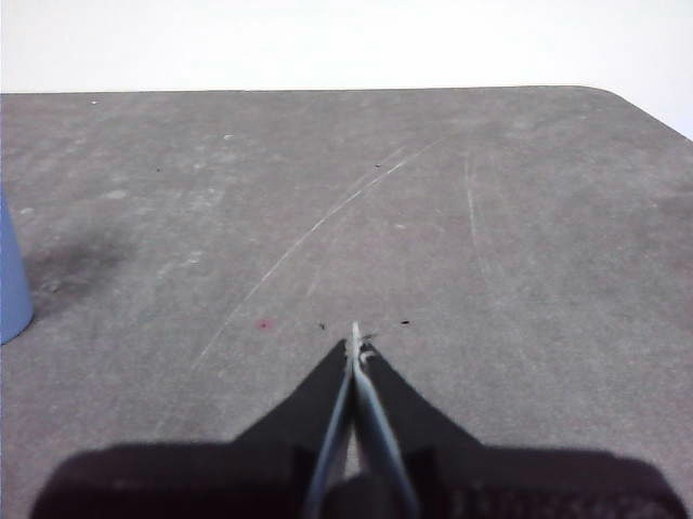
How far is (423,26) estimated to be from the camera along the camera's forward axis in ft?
2.27

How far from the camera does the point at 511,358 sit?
283mm

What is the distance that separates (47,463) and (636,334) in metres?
0.33

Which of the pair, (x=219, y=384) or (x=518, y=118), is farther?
(x=518, y=118)

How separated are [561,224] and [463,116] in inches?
10.99

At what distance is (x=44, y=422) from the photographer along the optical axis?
24.5 centimetres

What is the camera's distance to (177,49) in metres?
0.69

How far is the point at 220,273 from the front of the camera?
1.150 ft

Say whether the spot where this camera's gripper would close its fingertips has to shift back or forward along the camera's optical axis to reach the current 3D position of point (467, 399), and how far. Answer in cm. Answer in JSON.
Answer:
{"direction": "forward", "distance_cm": 12.4}

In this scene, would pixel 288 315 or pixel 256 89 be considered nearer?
pixel 288 315

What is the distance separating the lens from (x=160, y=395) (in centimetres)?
26.0

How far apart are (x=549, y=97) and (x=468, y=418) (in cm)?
59.8

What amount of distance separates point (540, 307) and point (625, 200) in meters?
0.19

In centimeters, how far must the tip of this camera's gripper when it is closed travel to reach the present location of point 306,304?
19.1

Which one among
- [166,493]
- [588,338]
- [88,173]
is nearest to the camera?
[166,493]

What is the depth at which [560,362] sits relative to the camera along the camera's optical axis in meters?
0.28

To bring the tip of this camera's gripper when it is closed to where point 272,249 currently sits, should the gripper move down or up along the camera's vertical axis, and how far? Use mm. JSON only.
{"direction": "up", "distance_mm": 33}

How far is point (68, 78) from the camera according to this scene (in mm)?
702

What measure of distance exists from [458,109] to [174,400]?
0.54 m

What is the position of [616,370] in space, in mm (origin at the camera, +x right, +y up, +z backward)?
(147, -63, -276)

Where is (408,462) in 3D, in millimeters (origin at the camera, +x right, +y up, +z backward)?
(8, -30, -71)

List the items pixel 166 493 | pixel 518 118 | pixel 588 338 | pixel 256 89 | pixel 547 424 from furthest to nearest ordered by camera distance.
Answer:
pixel 256 89 > pixel 518 118 > pixel 588 338 > pixel 547 424 > pixel 166 493

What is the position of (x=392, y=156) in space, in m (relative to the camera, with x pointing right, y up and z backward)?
(0.040, 0.110, -0.526)

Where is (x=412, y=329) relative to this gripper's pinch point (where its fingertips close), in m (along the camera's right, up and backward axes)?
(0.035, -0.019, -0.169)

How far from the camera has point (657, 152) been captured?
53.5 centimetres

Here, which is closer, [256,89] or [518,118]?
[518,118]

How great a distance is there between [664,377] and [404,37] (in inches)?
22.93
